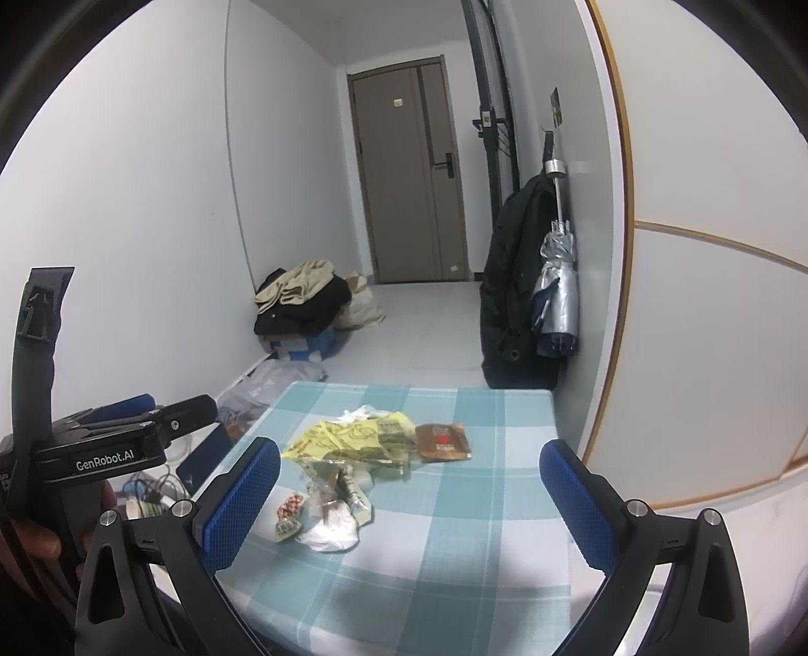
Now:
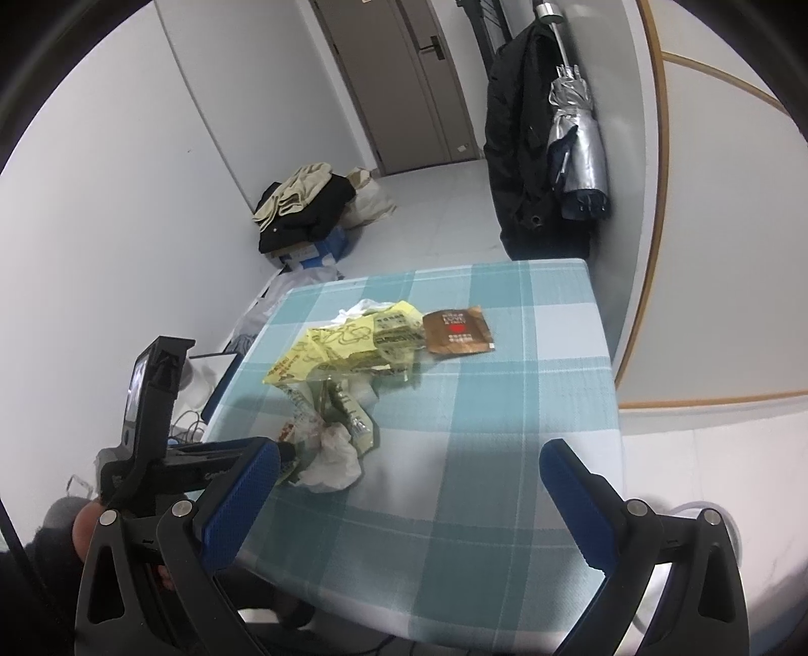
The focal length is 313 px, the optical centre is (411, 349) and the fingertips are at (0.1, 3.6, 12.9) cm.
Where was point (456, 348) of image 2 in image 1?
[441, 455]
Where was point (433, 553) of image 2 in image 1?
[415, 604]
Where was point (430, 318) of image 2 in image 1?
[421, 429]
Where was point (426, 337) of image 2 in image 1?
[418, 443]
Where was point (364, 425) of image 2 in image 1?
[363, 503]
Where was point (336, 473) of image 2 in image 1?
[336, 537]
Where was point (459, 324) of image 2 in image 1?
[445, 436]
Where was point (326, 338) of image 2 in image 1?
[338, 431]
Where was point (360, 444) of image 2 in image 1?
[359, 518]
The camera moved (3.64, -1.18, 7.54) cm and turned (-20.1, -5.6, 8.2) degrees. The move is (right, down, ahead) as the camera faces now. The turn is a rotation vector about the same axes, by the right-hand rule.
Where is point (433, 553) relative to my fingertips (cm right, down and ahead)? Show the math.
In image 1: (415, 604)
Lens distortion: too large to triangulate
Depth by eye: about 18.4 cm
Right of the camera: about 1.5 cm
Down from the camera: about 14.2 cm
Offset = (right, down, depth) - fingertips = (1.5, 14.2, 18.4) - (0.1, 3.6, 12.9) = (1.4, 10.6, 5.5) cm
Between the fingers? no
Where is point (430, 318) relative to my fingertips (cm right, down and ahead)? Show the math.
In image 1: (421, 429)
Lens distortion: small
Without the rotation = (421, 429) rotated by (20.1, 5.6, -8.2) degrees = (455, 313)
Shift in x = 455 - 430 = 25 px
Pixels from centre = 455 - 411 = 44 px
Depth = (focal length * move right - pixels from centre * move ahead) / shift = (313 * 3.64 - 44 * 7.54) / 25 = (1139.32 - 331.76) / 25 = 807.56 / 25 = 32.3 cm
Right of the camera = (x - centre x) * depth / focal length = (430 - 411) * 32.3 / 313 = 2.0 cm
Down from the camera = (y - centre y) * depth / focal length = (318 - 349) * 32.3 / 313 = -3.2 cm
Offset = (right, down, depth) - fingertips = (2.0, -3.2, 32.3) - (0.1, 3.6, 12.9) = (1.9, -6.8, 19.4) cm
Between the fingers? no
